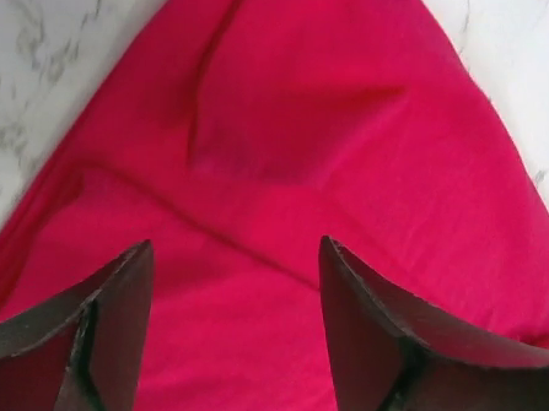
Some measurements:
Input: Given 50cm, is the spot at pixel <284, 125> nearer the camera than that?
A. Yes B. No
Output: A. Yes
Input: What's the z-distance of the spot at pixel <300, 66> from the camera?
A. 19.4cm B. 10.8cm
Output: A. 19.4cm
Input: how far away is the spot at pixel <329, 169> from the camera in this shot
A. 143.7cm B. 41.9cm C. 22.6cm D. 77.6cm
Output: C. 22.6cm
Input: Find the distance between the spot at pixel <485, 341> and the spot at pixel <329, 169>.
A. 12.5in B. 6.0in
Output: B. 6.0in
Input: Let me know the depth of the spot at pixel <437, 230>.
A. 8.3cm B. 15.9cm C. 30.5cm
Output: C. 30.5cm
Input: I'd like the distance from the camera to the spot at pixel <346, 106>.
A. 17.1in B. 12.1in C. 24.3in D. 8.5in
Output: D. 8.5in
